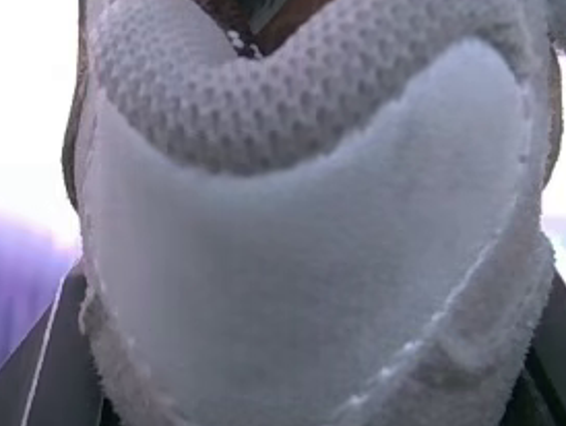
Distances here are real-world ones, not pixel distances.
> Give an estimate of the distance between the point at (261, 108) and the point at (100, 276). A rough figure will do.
The distance is about 2 cm.
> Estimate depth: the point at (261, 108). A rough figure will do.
Its depth is about 6 cm.
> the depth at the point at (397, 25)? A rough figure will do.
The point at (397, 25) sits about 6 cm away.
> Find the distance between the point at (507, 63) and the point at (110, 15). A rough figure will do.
I get 3 cm.
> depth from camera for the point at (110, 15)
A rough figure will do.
Roughly 6 cm from the viewpoint.
